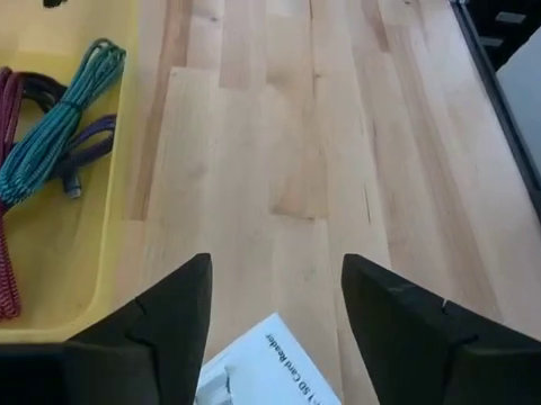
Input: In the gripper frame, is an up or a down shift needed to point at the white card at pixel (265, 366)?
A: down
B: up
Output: A
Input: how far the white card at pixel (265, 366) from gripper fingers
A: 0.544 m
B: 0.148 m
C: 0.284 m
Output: B
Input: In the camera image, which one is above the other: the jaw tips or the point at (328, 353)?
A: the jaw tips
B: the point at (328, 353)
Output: A
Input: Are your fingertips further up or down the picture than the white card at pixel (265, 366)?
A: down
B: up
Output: B
